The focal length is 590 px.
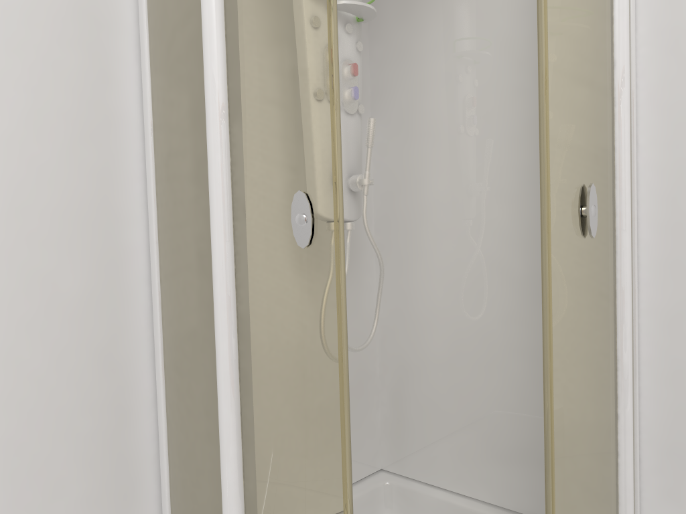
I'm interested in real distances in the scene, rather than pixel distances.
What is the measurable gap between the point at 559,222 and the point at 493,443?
91 centimetres

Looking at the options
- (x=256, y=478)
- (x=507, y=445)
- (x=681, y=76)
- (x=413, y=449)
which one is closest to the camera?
(x=256, y=478)

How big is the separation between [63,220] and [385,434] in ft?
4.27

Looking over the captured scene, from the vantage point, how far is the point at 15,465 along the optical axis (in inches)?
49.0

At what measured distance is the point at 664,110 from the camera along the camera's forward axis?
1.45 m

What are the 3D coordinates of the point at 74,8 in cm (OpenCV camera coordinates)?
(-60, -56, 133)

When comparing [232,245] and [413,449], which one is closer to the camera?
[232,245]

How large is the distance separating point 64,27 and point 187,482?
1.05m

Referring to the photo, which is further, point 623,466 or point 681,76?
point 681,76

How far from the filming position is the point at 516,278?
173cm

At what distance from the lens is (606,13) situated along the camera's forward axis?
4.12 ft

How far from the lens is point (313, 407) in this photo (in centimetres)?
114

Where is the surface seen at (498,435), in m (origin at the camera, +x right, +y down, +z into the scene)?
(0.47, 0.54, 1.79)

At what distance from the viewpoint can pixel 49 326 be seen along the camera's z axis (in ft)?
4.24

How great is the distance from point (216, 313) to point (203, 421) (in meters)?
0.26

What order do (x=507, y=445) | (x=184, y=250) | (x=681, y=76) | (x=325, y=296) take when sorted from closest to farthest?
(x=325, y=296), (x=184, y=250), (x=681, y=76), (x=507, y=445)

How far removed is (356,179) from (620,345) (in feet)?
2.58

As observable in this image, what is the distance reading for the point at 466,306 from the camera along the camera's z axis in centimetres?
184

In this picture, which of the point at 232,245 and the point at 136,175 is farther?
the point at 136,175

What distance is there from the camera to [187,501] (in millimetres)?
1359

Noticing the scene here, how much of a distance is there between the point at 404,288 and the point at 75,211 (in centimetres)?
107

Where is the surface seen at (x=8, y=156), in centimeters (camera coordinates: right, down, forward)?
(-69, -21, 123)

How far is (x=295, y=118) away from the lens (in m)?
1.12
